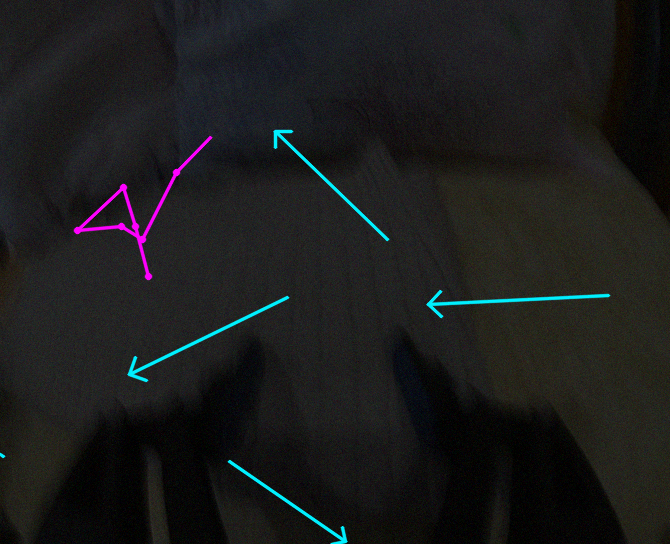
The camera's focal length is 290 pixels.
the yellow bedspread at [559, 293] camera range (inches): 5.2
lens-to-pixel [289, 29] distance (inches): 5.6
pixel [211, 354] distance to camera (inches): 4.6
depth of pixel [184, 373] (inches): 4.4
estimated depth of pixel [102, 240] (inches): 8.1
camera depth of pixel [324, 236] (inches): 6.2
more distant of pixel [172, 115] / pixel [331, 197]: pixel [172, 115]
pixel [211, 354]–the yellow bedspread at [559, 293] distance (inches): 7.6
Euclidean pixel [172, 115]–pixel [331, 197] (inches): 8.0
